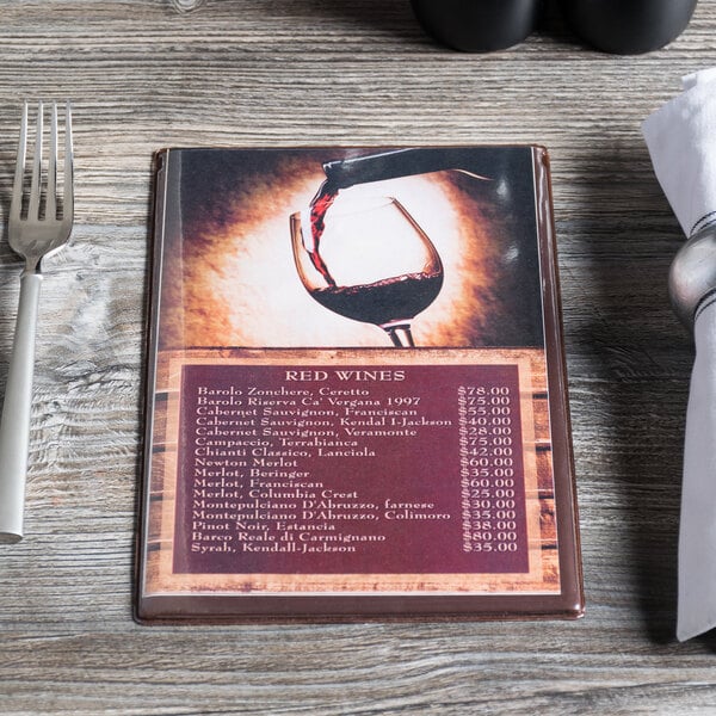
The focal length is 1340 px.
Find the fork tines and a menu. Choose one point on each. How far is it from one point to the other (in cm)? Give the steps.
Fork tines: at (44, 171), depth ≈ 55.6 cm
Menu: at (355, 389), depth ≈ 50.4 cm
Gap across the image ≈ 15.7 cm
Depth gap = 55.6 − 50.4 = 5.2 cm
Straight-line distance = √(gap across the image² + depth gap²) = √(15.7² + 5.2²) = 16.5 cm
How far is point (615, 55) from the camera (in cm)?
58.2
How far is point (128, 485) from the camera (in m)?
0.49
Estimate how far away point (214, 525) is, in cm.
48.3
